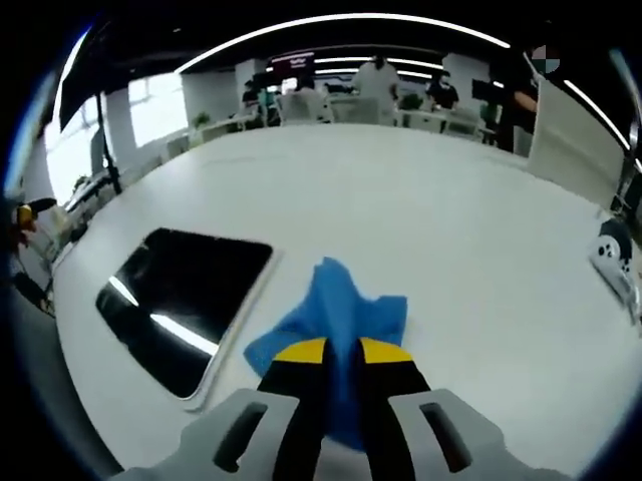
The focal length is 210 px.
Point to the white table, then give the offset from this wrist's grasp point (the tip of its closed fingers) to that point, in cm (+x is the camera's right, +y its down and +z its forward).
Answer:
(421, 210), offset (10.1, -9.9, 12.0)

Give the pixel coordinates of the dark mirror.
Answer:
[186,301]

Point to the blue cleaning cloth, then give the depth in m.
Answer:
(331, 316), 0.114 m

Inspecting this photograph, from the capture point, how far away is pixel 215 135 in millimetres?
3194

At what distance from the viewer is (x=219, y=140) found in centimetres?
90.5

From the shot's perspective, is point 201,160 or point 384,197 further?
point 201,160

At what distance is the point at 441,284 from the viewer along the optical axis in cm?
15.8

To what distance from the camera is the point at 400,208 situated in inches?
9.90

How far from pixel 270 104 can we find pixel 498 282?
13.810 ft

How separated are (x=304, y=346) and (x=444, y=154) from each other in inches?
23.52

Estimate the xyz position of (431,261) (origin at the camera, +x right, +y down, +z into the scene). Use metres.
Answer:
(0.091, 0.014, 0.179)

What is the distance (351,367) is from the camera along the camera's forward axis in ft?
0.306

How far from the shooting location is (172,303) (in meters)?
0.141

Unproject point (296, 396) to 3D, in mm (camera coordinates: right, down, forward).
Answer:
(-12, 52, 59)

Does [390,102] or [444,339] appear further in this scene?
[390,102]

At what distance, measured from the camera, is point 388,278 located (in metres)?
0.167

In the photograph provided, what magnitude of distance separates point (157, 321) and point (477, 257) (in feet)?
0.997

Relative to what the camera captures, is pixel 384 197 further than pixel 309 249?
Yes

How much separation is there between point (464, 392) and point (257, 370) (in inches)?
5.08

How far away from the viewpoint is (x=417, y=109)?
2492 mm
